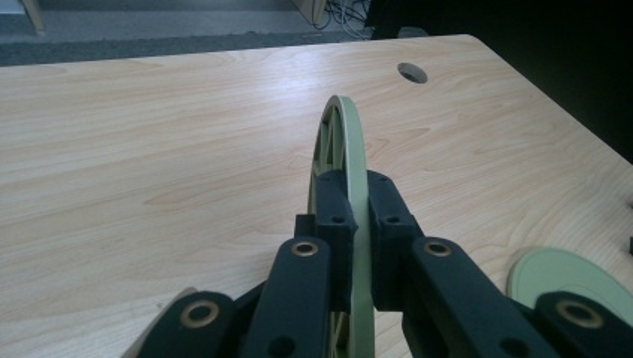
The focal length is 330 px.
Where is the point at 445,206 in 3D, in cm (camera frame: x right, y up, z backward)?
(13.3, -2.8, -33.4)

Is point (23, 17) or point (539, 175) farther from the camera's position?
point (23, 17)

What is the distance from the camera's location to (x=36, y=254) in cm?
21.1

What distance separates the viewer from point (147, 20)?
4.365 feet

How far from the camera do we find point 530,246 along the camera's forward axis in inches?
13.07

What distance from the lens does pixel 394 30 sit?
5.062 ft

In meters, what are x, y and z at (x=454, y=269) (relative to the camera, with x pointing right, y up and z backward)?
(0.028, -0.018, -0.065)

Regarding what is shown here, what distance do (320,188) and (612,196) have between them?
1.675 feet

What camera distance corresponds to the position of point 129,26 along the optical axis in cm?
127.9

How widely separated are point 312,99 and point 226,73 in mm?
103

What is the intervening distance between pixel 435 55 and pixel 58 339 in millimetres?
575

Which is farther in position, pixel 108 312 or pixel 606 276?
pixel 606 276

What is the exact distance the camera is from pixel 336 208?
8.6 cm

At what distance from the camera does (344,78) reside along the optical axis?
1.399ft

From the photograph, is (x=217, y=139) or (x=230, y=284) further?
(x=217, y=139)

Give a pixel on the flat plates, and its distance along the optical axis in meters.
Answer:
(571, 272), 0.312 meters

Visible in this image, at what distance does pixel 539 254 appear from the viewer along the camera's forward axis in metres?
0.316

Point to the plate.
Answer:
(344, 140)

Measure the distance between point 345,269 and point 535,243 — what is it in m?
0.342
